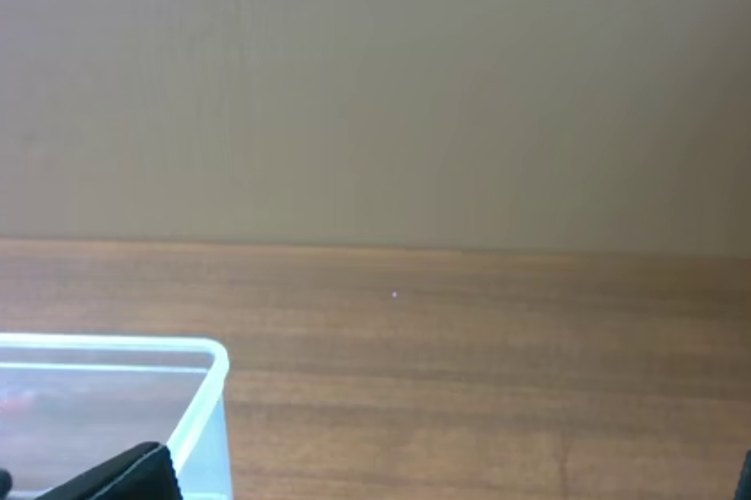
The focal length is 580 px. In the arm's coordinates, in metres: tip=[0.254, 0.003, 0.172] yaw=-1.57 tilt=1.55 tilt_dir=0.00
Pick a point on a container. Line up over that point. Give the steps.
Container: pixel (29, 405)
Going straight down, the gripper lands: below the image
Gap right in the image ≈ -0.223 m
Gap up in the image ≈ 0.167 m
Image right, in the arm's axes = (cos(yaw), sin(yaw)) = (cos(-1.57), sin(-1.57)) = (0.001, -1.000)
Image up, in the arm's axes = (-sin(yaw), cos(yaw)) = (1.000, 0.001)
Move = gap right × image right + gap up × image up = -0.223 × (0.001, -1.000) + 0.167 × (1.000, 0.001) = (0.167, 0.223) m
Goal = tip + move = (0.254, 0.003) + (0.167, 0.223) = (0.421, 0.226) m
Distance to move = √(0.167² + 0.223²) = 0.279 m
Already lined up (within 0.02 m)? 0.279 ≥ 0.02, so no
